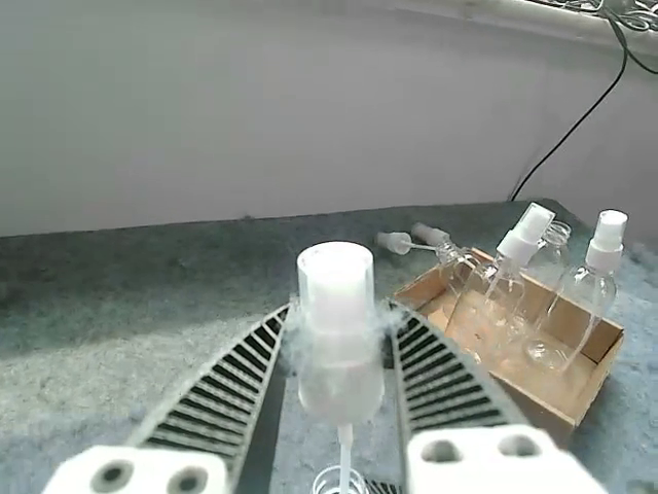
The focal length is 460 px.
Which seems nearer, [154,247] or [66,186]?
[66,186]

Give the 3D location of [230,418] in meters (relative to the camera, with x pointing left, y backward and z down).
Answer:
(0.019, -0.091, 0.034)

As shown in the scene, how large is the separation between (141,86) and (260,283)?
0.21 m

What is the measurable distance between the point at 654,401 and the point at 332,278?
0.45 metres

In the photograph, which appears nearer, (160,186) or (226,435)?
(226,435)

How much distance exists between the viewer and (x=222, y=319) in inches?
16.02

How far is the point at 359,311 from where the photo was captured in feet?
0.36

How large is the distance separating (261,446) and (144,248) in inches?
16.71

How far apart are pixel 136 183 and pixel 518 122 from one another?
48.6 centimetres

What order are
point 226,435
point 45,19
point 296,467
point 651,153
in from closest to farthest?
point 226,435 < point 296,467 < point 45,19 < point 651,153

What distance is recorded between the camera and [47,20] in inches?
14.09

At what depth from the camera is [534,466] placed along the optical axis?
0.233ft

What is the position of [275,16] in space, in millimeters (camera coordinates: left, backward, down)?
(50, -428, -209)

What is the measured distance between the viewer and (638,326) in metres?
0.53

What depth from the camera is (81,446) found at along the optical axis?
0.929ft

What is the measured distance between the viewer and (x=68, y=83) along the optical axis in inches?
15.17

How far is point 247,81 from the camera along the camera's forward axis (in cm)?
44.8

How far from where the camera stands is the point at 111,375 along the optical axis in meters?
0.33

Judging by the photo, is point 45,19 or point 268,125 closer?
point 45,19

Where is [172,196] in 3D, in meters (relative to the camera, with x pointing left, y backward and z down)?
(0.159, -0.473, -0.050)

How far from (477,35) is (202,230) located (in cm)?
38.0

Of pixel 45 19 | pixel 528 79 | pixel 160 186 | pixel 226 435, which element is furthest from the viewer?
pixel 528 79

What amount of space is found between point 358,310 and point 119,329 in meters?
0.32
